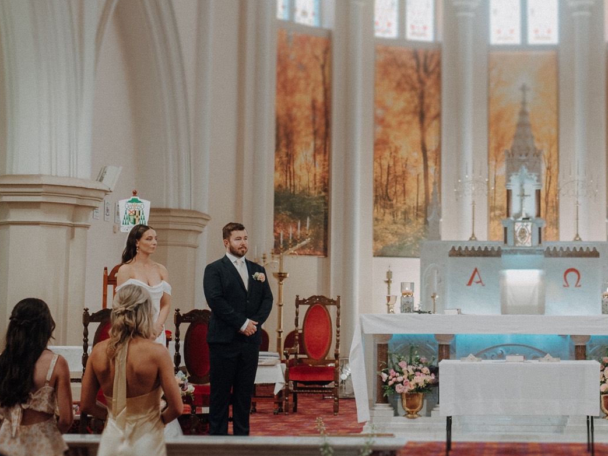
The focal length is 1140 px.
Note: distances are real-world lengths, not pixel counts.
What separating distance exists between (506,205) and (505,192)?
0.25 meters

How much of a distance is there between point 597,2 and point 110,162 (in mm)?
8159

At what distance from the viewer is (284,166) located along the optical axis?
16.3m

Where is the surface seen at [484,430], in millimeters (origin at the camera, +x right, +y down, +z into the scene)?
(1504, 1688, 9502)

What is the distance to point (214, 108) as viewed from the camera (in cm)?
1490

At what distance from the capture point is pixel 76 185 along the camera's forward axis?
10.3 metres

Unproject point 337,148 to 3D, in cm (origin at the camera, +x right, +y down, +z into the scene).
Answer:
(50, -116, 1667)

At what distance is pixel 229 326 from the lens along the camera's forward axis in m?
7.53

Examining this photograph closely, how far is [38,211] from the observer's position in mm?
10205

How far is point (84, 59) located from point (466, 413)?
486 centimetres

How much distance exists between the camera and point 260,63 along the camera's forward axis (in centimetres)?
1572

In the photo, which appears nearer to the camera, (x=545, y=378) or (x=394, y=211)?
(x=545, y=378)

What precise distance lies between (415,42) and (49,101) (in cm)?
811

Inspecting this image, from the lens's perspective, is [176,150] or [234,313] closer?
[234,313]

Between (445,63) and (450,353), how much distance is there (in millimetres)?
8059

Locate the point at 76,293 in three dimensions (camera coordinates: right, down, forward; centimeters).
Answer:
(-199, 57, 1047)

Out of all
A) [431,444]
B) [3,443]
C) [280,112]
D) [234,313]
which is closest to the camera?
[3,443]

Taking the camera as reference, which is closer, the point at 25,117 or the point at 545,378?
the point at 545,378

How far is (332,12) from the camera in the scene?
16.9m

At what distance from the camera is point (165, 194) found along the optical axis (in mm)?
13736

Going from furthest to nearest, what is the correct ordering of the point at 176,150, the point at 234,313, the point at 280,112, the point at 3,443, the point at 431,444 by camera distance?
1. the point at 280,112
2. the point at 176,150
3. the point at 431,444
4. the point at 234,313
5. the point at 3,443

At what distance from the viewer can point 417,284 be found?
1709 cm

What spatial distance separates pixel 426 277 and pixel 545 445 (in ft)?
16.7
